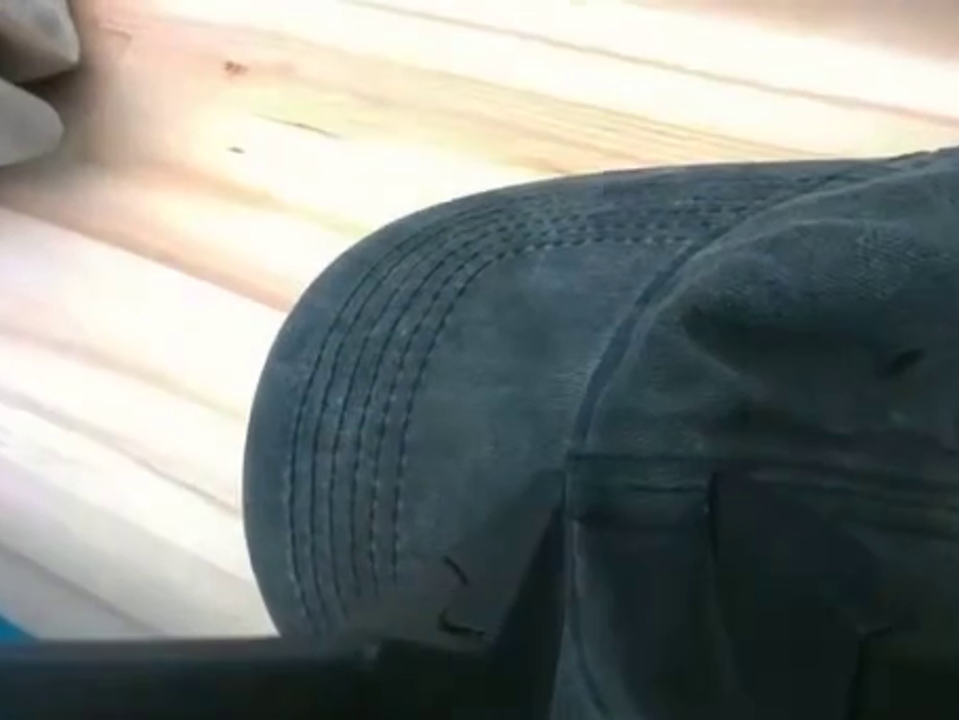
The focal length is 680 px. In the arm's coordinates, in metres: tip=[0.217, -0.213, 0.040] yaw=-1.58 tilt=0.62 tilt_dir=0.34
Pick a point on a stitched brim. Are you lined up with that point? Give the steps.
Stitched brim: pixel (388, 401)
Going straight down, the gripper lands at: (657, 501)
Offset right in the picture ≈ -0.055 m
Offset up in the picture ≈ 0.020 m
Picture right, in the arm's axes = (cos(yaw), sin(yaw)) = (cos(-1.58), sin(-1.58)) = (-0.009, -1.000)
Picture up, in the arm's axes = (-sin(yaw), cos(yaw)) = (1.000, -0.009)
Move = offset right · picture right + offset up · picture up = -0.055 · (-0.009, -1.000) + 0.020 · (1.000, -0.009) = (0.020, 0.055) m
Goal = tip + move = (0.217, -0.213) + (0.020, 0.055) = (0.237, -0.158) m
Length of the move = √(0.020² + 0.055²) = 0.059 m
Lined up (within 0.02 m)? 0.059 ≥ 0.02, so no
